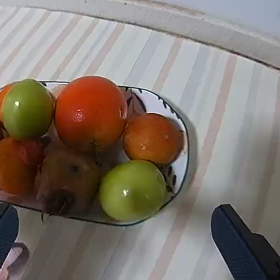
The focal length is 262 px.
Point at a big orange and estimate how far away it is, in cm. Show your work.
Location: (90, 112)
Edge pixels: (54, 112), (127, 112)
Size in pixels = 127 − 54 = 73 px
Actual size ≈ 7.0 cm
Distance = focal length × actual size ÷ size in pixels = 262 × 7.0 ÷ 73 = 25.1 cm
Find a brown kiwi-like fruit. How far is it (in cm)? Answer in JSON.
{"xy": [69, 182], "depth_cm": 21.1}
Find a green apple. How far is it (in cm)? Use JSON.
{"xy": [27, 108], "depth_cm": 23.2}
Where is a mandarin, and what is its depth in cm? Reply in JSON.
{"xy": [154, 138], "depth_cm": 23.7}
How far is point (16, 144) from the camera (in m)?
0.249
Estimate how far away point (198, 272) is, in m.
0.230
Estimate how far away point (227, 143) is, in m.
0.286
